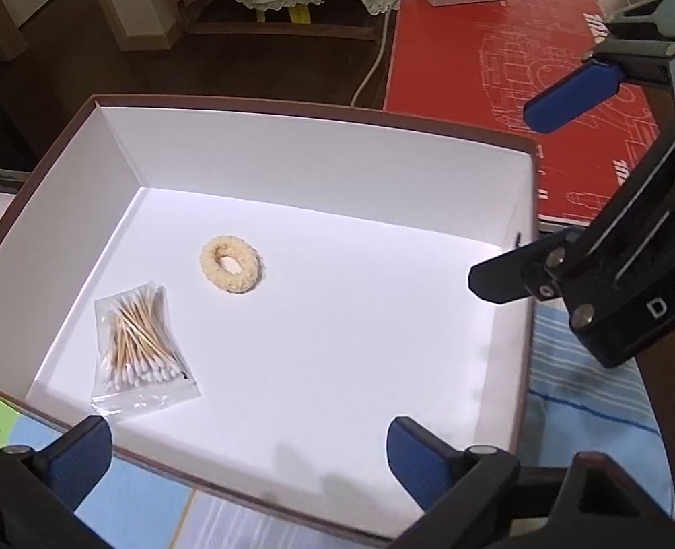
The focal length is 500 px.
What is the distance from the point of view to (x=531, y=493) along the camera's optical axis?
87 millimetres

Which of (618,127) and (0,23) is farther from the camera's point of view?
(0,23)

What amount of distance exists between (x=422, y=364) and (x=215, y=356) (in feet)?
0.493

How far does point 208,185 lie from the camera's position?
42.7 cm

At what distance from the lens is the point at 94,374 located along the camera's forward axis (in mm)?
349

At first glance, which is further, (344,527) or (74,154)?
(74,154)

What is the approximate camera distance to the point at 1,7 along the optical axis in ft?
6.398

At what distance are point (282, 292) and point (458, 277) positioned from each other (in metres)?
0.136

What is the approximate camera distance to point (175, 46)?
1.949m

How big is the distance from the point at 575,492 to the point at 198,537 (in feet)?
0.917

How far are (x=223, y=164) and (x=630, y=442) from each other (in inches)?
15.08

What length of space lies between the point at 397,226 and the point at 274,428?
7.38 inches

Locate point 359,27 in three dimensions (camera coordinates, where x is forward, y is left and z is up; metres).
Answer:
(1.822, -0.120, 0.974)

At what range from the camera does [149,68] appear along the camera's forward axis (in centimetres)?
187.3

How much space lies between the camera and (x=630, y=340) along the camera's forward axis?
0.109 metres

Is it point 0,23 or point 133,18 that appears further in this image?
point 0,23

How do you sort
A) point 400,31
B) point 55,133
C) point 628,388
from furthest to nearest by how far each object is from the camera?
point 55,133 → point 400,31 → point 628,388

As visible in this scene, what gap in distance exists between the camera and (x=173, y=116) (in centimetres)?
36.0

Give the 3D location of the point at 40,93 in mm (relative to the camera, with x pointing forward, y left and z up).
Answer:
(1880, 1308, 851)

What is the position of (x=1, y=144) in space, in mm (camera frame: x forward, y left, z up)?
(913, 737, 307)

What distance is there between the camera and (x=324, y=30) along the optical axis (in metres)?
1.857

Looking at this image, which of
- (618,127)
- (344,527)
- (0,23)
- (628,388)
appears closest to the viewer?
(344,527)

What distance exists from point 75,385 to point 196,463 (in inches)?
4.76
